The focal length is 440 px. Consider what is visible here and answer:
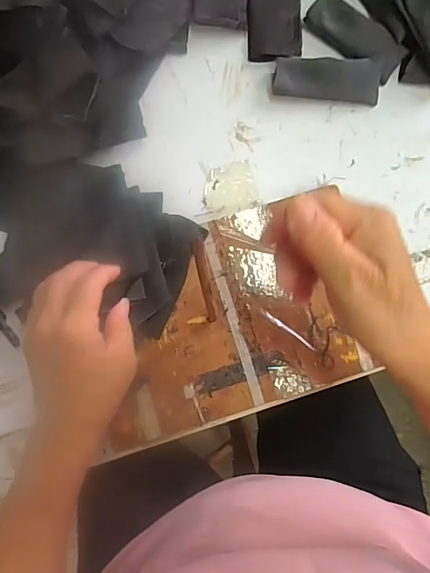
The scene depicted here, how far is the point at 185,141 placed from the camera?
0.446 metres

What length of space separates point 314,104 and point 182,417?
1.102ft

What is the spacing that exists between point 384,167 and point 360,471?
0.301 m

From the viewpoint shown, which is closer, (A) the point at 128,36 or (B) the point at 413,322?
(B) the point at 413,322

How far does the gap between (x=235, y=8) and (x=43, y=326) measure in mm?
380

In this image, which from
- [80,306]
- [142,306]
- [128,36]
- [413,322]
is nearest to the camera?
[413,322]

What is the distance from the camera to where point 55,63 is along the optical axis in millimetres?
371

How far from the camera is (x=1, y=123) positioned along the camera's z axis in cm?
37.8

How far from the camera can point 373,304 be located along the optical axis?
226 mm

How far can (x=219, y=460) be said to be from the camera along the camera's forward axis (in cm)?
93.2

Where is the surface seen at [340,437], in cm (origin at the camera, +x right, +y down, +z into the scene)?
(12.7, 15.4, 43.8)

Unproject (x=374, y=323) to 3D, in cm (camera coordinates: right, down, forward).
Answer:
(8.2, 2.0, 22.7)

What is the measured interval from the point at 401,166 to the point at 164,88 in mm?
249

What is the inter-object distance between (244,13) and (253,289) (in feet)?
0.937

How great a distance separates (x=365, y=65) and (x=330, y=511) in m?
0.410

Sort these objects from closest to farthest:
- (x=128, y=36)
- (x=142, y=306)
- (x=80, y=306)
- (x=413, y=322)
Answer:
1. (x=413, y=322)
2. (x=80, y=306)
3. (x=142, y=306)
4. (x=128, y=36)

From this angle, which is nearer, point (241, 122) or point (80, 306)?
point (80, 306)

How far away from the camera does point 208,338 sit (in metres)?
0.403

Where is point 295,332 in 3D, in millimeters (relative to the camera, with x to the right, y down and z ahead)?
(74, 44, 407)

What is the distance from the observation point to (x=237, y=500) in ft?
1.231

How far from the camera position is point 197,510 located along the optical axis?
0.394 metres

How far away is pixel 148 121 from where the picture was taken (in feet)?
1.442

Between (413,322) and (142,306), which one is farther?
(142,306)
